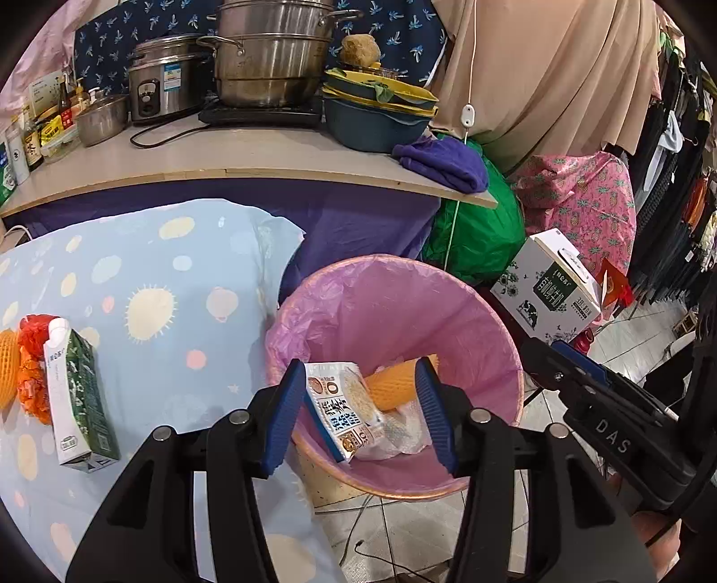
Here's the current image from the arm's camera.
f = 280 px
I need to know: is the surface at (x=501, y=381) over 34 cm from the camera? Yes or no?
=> No.
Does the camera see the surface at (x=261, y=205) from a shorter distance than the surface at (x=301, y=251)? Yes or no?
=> Yes.
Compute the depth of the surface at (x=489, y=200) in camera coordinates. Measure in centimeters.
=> The picture puts the surface at (x=489, y=200) at a depth of 47.0 cm.
